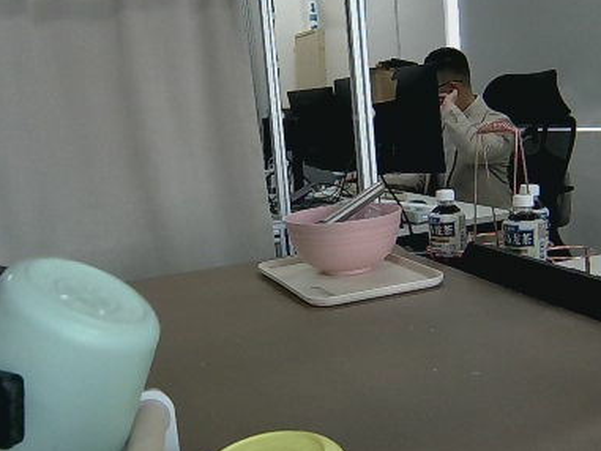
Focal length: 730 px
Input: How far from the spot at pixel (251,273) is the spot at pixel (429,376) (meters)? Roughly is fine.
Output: 0.59
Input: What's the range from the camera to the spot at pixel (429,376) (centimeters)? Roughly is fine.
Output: 75
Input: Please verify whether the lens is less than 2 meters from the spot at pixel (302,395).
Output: yes
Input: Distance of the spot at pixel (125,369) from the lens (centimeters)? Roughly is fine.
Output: 26
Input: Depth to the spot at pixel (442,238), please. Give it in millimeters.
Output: 1275
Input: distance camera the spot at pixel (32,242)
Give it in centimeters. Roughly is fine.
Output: 186
